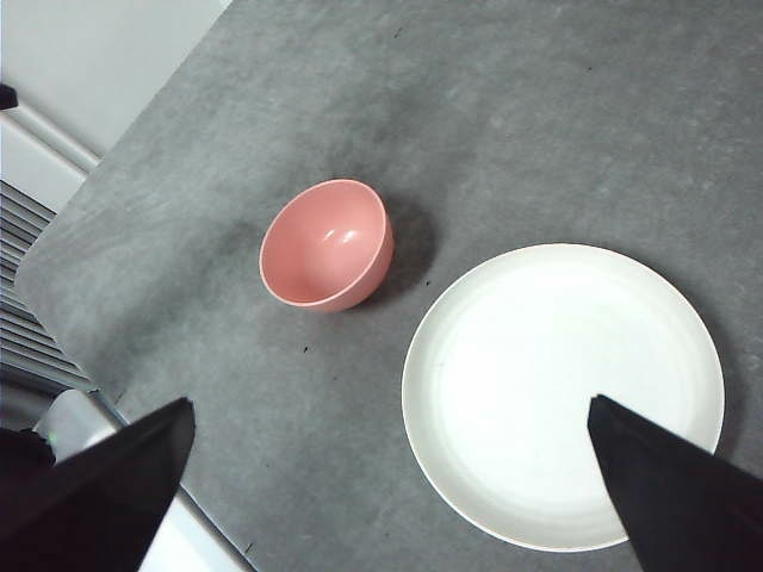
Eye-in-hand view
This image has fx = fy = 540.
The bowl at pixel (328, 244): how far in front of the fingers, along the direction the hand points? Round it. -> 37 cm.
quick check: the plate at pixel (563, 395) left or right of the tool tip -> Right.
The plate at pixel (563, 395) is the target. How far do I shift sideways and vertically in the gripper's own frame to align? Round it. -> Right: 12 cm / down: 13 cm.
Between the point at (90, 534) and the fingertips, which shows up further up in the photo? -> The fingertips.
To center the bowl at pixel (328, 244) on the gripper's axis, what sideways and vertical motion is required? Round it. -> Left: 6 cm / down: 7 cm.
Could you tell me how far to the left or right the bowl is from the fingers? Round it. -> Left: 6 cm.
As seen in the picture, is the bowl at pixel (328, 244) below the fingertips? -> No.
